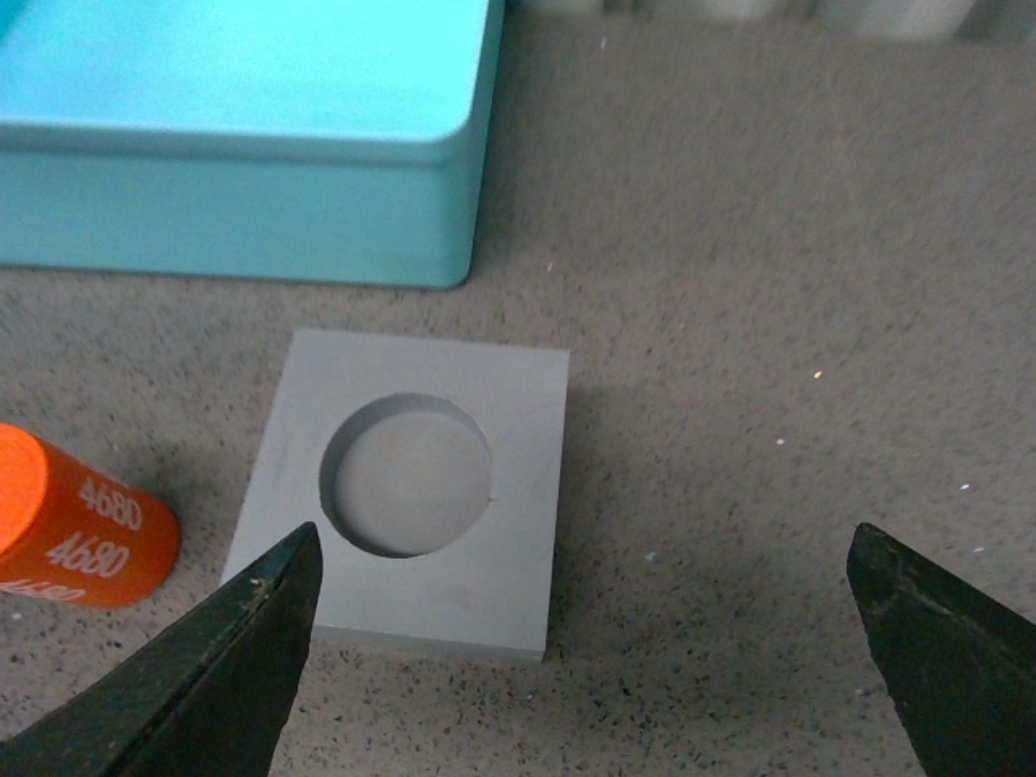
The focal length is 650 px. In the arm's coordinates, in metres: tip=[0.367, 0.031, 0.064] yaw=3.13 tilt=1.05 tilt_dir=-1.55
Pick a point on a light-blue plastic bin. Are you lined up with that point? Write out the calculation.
Light-blue plastic bin: at (297, 174)
Where the gripper would land, going straight down: (556, 668)
Error right in the image ≈ -0.090 m
Error up in the image ≈ 0.147 m
Image right, in the arm's axes = (cos(yaw), sin(yaw)) = (cos(3.13), sin(3.13)) = (-1.000, 0.012)
Image up, in the arm's axes = (-sin(yaw), cos(yaw)) = (-0.012, -1.000)
Move = error right × image right + error up × image up = -0.090 × (-1.000, 0.012) + 0.147 × (-0.012, -1.000) = (0.088, -0.148) m
Goal = tip + move = (0.367, 0.031) + (0.088, -0.148) = (0.455, -0.117) m
Length of the move = √(0.088² + (-0.148)²) = 0.172 m
Lined up (within 0.02 m)? 0.172 ≥ 0.02, so no
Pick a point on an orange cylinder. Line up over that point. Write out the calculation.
Orange cylinder: at (88, 541)
Where the gripper would land, going straight down: (556, 668)
Error right in the image ≈ -0.148 m
Error up in the image ≈ 0.028 m
Image right, in the arm's axes = (cos(yaw), sin(yaw)) = (cos(3.13), sin(3.13)) = (-1.000, 0.012)
Image up, in the arm's axes = (-sin(yaw), cos(yaw)) = (-0.012, -1.000)
Move = error right × image right + error up × image up = -0.148 × (-1.000, 0.012) + 0.028 × (-0.012, -1.000) = (0.148, -0.030) m
Goal = tip + move = (0.367, 0.031) + (0.148, -0.030) = (0.515, 0.001) m
Length of the move = √(0.148² + (-0.030)²) = 0.151 m
Lined up already (within 0.02 m)? 0.151 ≥ 0.02, so no
